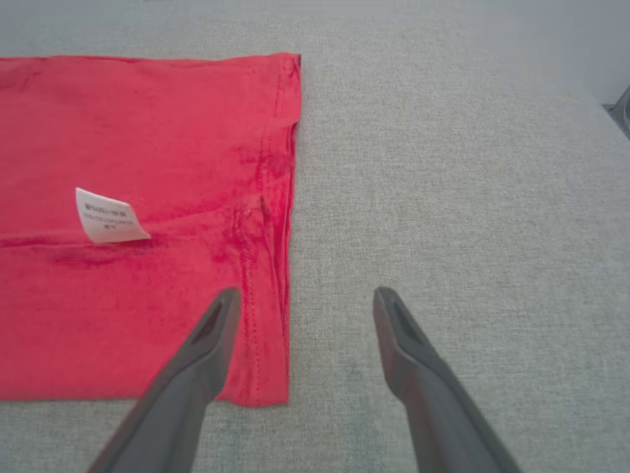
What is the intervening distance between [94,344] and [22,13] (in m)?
0.386

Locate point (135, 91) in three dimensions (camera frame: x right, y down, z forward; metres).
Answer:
(-0.120, -0.096, 0.224)

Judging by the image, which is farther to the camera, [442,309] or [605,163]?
[605,163]

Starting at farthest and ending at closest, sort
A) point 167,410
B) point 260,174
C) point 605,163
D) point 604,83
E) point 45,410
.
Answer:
point 604,83
point 605,163
point 260,174
point 45,410
point 167,410

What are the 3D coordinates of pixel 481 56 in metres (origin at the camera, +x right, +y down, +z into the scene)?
(0.135, -0.146, 0.287)

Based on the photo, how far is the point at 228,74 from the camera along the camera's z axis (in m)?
0.240

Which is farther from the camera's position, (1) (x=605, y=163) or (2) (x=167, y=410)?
(1) (x=605, y=163)

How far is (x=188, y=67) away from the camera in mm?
243

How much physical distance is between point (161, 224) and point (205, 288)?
4.5 centimetres

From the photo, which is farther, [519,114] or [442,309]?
[519,114]

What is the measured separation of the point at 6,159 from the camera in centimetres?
18.7

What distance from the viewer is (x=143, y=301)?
14.6 cm

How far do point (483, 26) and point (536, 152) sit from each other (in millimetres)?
173

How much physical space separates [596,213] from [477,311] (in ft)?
0.346

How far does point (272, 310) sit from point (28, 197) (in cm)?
14.7

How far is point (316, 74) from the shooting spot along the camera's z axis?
0.825 ft

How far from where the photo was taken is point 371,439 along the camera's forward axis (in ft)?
0.404

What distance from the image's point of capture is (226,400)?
126mm

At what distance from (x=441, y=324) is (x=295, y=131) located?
139 millimetres

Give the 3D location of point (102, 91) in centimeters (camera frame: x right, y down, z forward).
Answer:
(-14.1, -9.6, 22.2)

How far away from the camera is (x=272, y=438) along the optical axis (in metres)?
0.121

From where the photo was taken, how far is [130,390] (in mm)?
124

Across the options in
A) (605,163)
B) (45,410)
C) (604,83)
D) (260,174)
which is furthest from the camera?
(604,83)
